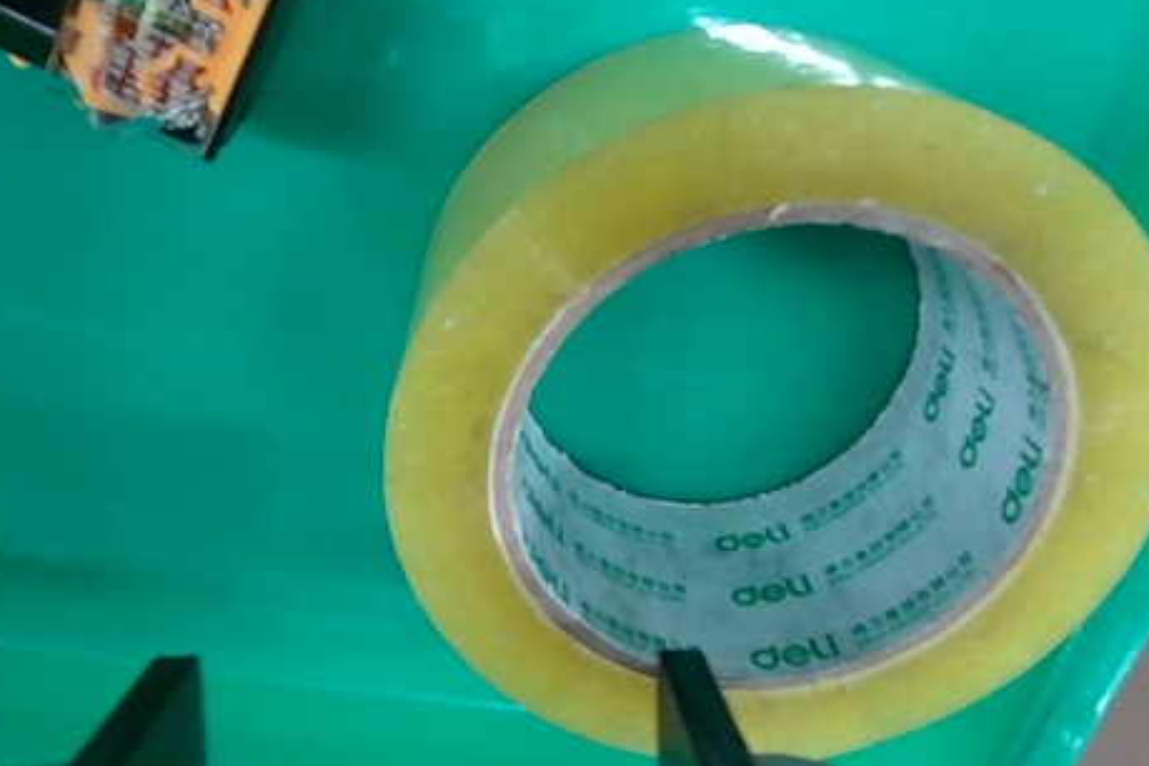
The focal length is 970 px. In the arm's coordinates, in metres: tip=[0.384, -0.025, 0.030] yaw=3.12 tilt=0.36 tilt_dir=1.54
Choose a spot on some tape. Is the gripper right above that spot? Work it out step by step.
Tape: at (511, 289)
Going straight down, the gripper lands at: (443, 547)
Offset right in the picture ~ 0.013 m
Offset up in the picture ~ 0.078 m
Picture right, in the arm's axes = (cos(yaw), sin(yaw)) = (cos(3.12), sin(3.12)) = (-1.000, 0.022)
Picture up, in the arm's axes = (-sin(yaw), cos(yaw)) = (-0.022, -1.000)
Move = offset right * picture right + offset up * picture up = 0.013 * (-1.000, 0.022) + 0.078 * (-0.022, -1.000) = (-0.015, -0.078) m
Goal = tip + move = (0.384, -0.025) + (-0.015, -0.078) = (0.369, -0.103) m
Length of the move = sqrt((-0.015)**2 + (-0.078)**2) = 0.079 m
Lined up (within 0.02 m)? 0.079 >= 0.02, so no
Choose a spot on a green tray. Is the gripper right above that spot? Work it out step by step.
Green tray: at (63, 411)
Going straight down, the gripper lands at: (443, 547)
Offset right in the picture ~ -0.071 m
Offset up in the picture ~ 0.034 m
Picture right, in the arm's axes = (cos(yaw), sin(yaw)) = (cos(3.12), sin(3.12)) = (-1.000, 0.022)
Picture up, in the arm's axes = (-sin(yaw), cos(yaw)) = (-0.022, -1.000)
Move = offset right * picture right + offset up * picture up = -0.071 * (-1.000, 0.022) + 0.034 * (-0.022, -1.000) = (0.070, -0.036) m
Goal = tip + move = (0.384, -0.025) + (0.070, -0.036) = (0.454, -0.061) m
Length of the move = sqrt(0.070**2 + (-0.036)**2) = 0.079 m
Lined up (within 0.02 m)? 0.079 >= 0.02, so no
